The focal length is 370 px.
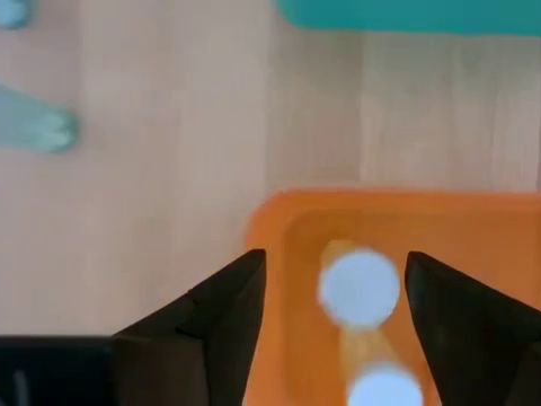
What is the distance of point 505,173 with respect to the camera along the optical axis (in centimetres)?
18.1

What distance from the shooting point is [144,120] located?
194 millimetres

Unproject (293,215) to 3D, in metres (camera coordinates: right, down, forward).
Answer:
(0.012, 0.007, 0.189)

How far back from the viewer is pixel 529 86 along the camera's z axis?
18.0 centimetres

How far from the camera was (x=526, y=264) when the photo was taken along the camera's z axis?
0.592ft

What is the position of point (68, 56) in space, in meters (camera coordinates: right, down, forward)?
(-0.103, -0.075, 0.197)

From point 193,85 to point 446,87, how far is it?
13.2cm

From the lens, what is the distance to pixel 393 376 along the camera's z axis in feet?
0.401

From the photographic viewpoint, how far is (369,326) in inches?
4.86

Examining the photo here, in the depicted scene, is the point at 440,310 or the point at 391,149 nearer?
the point at 440,310

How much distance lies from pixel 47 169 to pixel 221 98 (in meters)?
0.096

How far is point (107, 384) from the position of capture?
37mm

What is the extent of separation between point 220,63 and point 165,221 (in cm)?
8.6

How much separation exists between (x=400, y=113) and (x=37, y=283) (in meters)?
0.208

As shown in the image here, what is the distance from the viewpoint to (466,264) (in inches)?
7.19

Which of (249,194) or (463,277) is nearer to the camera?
(463,277)

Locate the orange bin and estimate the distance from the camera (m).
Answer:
(280, 226), 0.189 m
